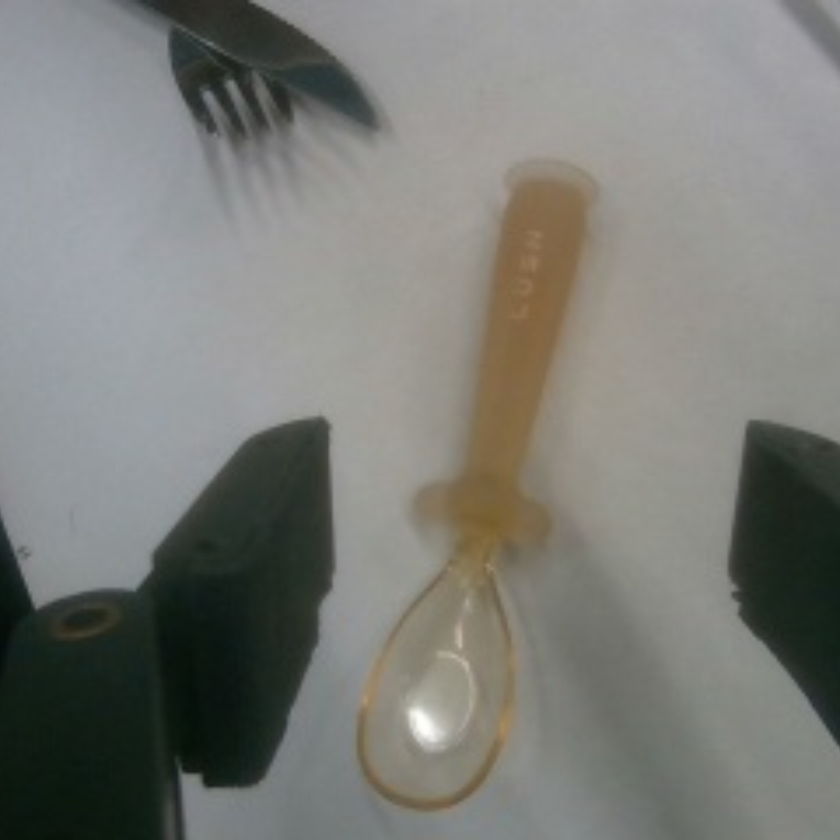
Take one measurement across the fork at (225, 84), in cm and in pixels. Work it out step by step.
True span ≈ 1.8 cm
Opposite edges: (204, 125), (238, 63)
Span in pixels = √((238 - 204)² + (125 - 63)²) = 71 px
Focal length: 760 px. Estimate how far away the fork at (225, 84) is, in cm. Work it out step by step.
Distance = focal length · true span / span in pixels = 760 · 1.8 / 71 = 19.3 cm
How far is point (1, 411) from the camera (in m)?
0.173
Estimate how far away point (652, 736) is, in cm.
14.5
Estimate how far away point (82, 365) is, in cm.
17.5
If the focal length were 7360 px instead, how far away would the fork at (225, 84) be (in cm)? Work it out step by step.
Distance = focal length · true span / span in pixels = 7360 · 1.8 / 71 = 186.6 cm
